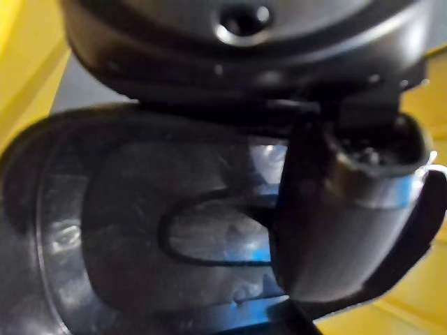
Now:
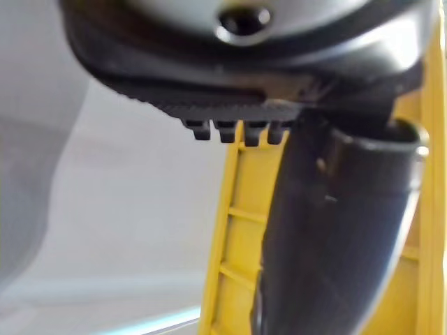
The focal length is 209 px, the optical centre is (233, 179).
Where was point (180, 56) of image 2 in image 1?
on the gripper
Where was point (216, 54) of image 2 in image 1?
on the gripper
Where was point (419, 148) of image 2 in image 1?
on the gripper
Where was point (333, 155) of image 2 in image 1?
on the gripper
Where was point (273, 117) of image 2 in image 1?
moved
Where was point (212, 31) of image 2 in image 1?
moved
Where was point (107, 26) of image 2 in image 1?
on the gripper
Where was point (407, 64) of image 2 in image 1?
on the gripper
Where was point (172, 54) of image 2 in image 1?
on the gripper
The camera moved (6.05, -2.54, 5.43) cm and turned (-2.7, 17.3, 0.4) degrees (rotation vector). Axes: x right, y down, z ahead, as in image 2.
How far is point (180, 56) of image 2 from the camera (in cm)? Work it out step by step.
Same point in image 1: it moves with the camera, so can't triangulate
Depth ~ 4.7 cm
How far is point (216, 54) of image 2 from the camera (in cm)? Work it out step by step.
Same point in image 1: it moves with the camera, so can't triangulate
Depth ~ 4.5 cm
